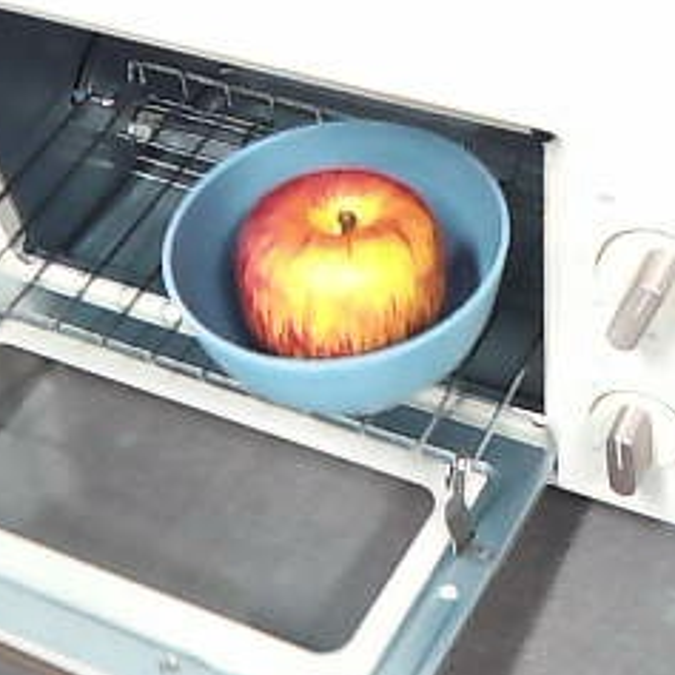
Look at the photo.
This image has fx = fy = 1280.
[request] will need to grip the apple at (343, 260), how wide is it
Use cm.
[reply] Around 7.2cm.
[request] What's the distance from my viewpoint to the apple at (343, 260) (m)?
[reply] Around 0.422m.
